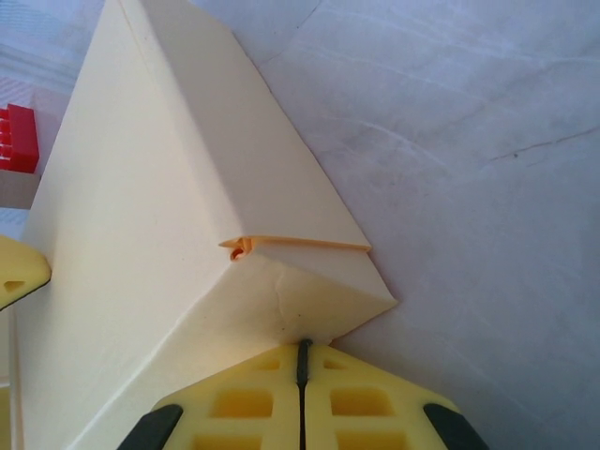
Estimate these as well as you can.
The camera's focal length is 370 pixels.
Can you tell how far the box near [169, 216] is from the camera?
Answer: 7.3 cm
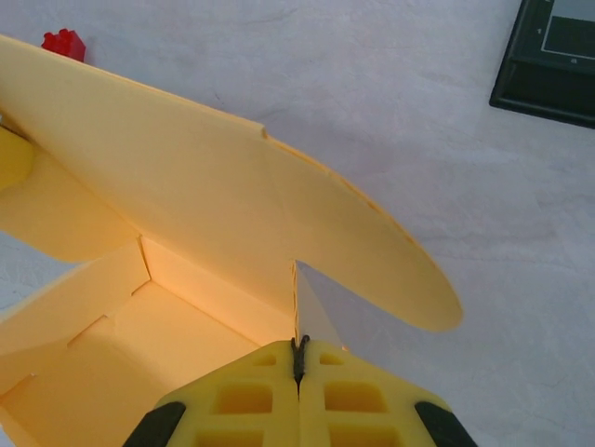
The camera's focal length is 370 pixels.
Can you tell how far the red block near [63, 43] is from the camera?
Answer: 36.1 cm
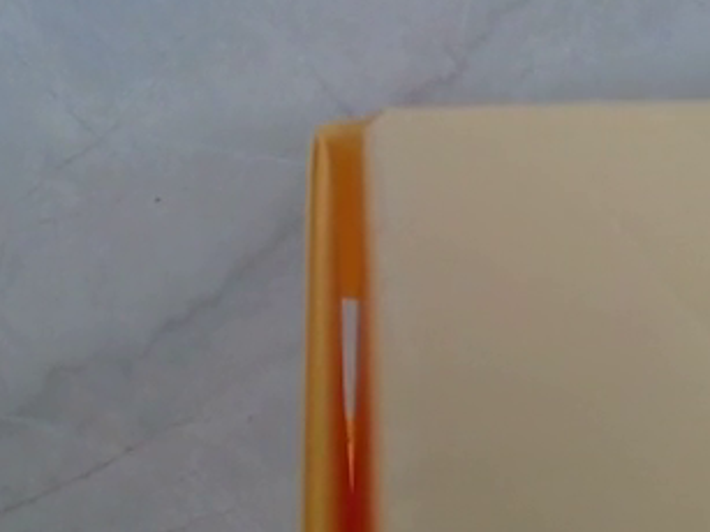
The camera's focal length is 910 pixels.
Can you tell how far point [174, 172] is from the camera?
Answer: 16.7 cm
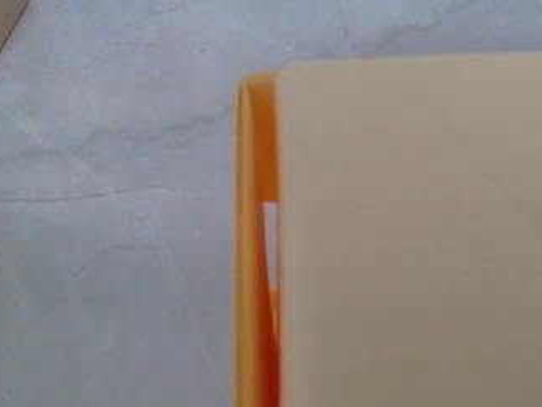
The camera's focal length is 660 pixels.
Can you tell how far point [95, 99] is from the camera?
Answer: 17.3 cm
